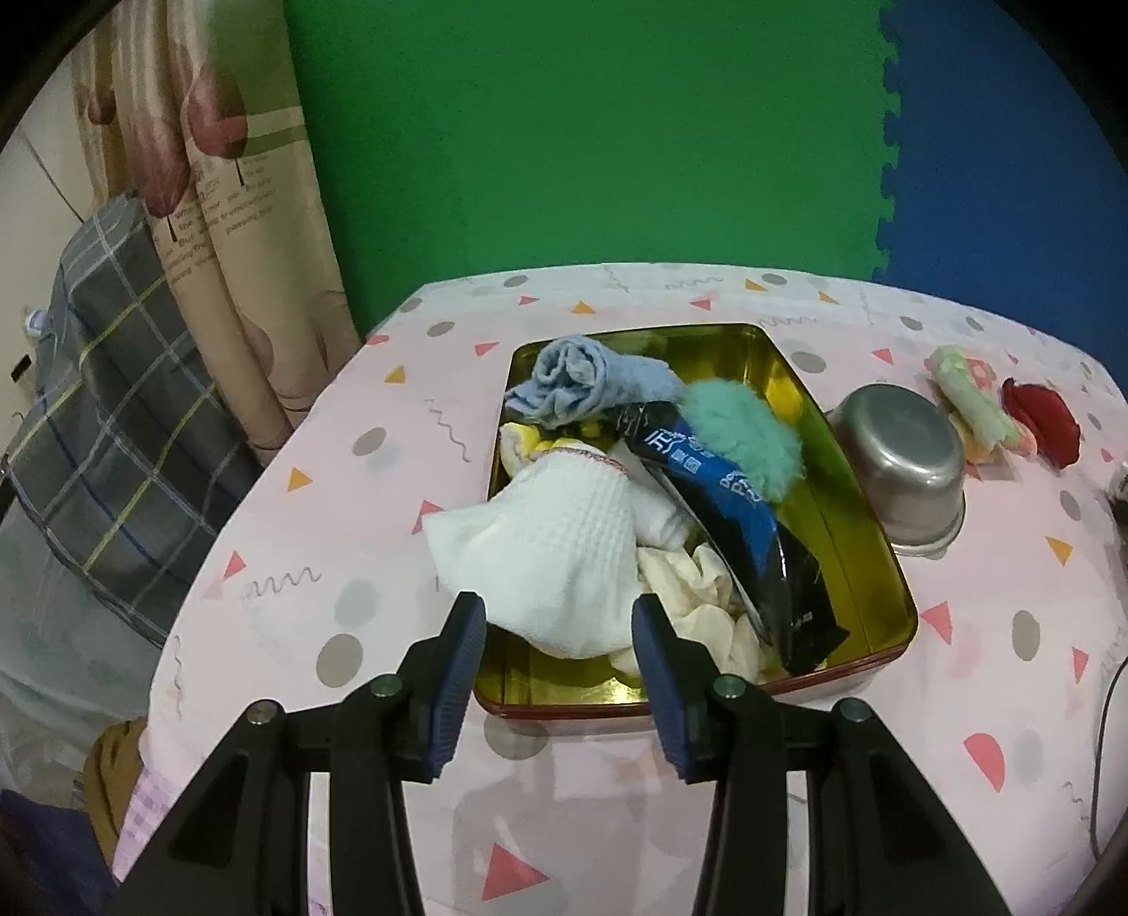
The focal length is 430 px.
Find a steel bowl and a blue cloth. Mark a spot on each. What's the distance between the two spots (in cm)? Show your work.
Steel bowl: at (902, 447), depth ≈ 18.7 cm
Blue cloth: at (577, 380), depth ≈ 20.5 cm
Offset in the image plane ≈ 18.9 cm
Depth offset = 20.5 - 18.7 = 1.8 cm
Total distance = √(offset in the image plane² + depth offset²) = √(18.9² + 1.8²) = 19.0 cm
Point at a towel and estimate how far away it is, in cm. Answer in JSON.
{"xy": [546, 552], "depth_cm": 15.9}
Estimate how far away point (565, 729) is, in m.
0.17
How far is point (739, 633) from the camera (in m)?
0.16
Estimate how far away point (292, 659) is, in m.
0.21
